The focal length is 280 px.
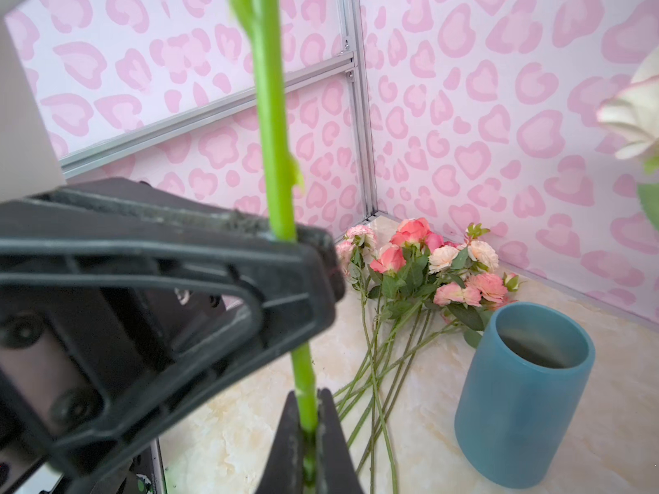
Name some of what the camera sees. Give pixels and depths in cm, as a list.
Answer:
- teal cup (525, 394): 24.8 cm

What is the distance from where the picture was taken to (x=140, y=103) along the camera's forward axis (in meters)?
0.47

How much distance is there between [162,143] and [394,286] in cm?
52.5

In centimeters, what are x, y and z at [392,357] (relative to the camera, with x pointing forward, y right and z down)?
(49.8, 10.8, 18.3)

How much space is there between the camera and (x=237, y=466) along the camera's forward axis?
0.40m

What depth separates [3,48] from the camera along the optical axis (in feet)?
0.23

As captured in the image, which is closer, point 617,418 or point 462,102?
point 617,418

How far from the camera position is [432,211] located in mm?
738

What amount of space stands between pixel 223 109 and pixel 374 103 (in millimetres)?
388

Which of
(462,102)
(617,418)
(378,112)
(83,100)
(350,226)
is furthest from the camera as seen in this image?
(350,226)

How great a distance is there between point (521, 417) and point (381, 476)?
20.6cm

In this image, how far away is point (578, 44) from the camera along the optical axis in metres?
0.41

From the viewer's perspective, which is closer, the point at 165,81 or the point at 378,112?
the point at 165,81

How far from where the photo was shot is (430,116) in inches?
24.67

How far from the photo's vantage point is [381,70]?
0.66 m

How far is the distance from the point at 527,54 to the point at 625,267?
0.35 metres

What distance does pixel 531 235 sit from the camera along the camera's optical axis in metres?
0.58

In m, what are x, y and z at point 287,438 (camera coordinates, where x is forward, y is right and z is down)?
(0.071, -0.011, 0.046)
